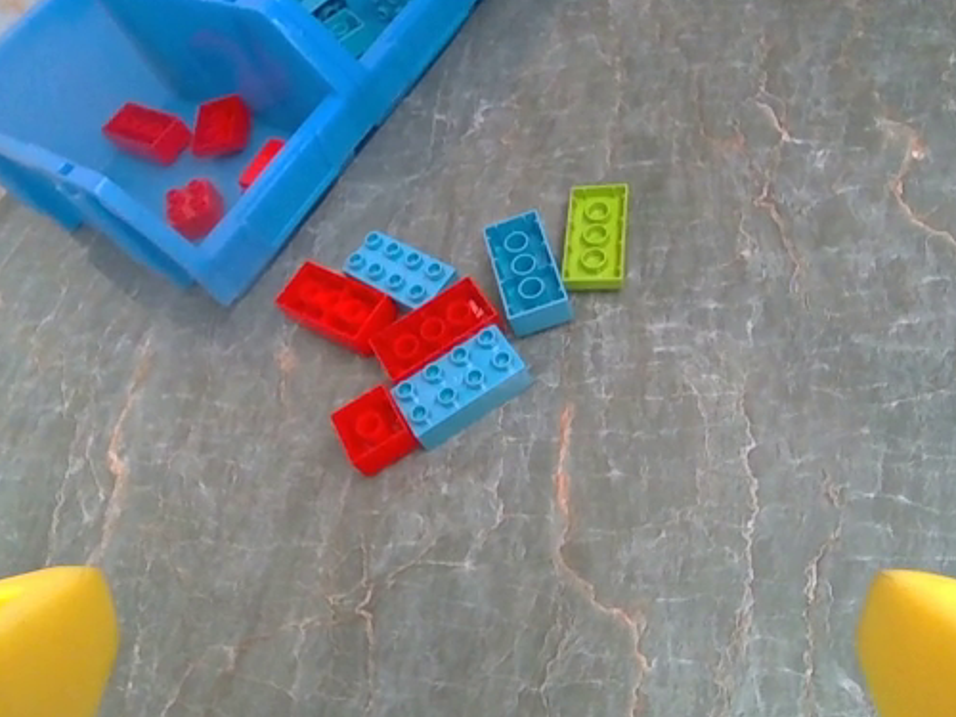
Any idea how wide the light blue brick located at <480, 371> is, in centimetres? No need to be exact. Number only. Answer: 4
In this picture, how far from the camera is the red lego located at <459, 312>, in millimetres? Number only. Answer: 396
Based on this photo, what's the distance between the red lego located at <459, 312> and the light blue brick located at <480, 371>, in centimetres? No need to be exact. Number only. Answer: 4
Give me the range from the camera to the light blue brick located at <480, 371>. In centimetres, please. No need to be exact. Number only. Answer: 37
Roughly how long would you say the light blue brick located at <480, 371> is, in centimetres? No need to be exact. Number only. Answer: 6
